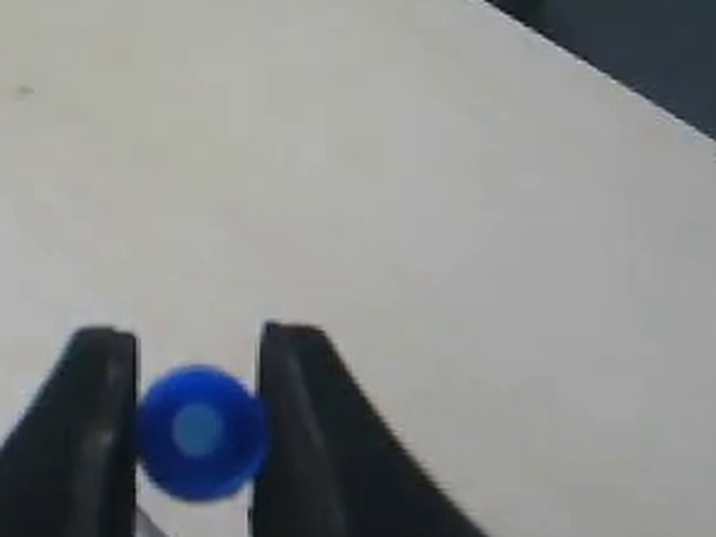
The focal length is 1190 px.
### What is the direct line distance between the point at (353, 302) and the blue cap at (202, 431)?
Close to 28.7 centimeters.

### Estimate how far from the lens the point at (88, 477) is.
Around 8.8 centimeters.

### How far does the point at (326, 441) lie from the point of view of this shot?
9.6 centimeters.

